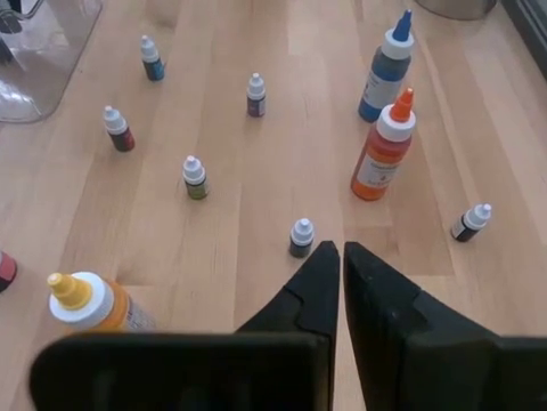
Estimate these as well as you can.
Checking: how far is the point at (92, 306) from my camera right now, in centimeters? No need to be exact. Somewhere near 20 cm.
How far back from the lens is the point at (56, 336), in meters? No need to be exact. It's roughly 0.28 m from the lens.
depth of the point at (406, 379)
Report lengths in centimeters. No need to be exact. The camera is 6 cm from the point at (406, 379).
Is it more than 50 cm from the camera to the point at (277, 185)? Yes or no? No
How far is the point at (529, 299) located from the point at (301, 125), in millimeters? Somewhere around 268 mm.
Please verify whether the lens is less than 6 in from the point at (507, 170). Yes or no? No
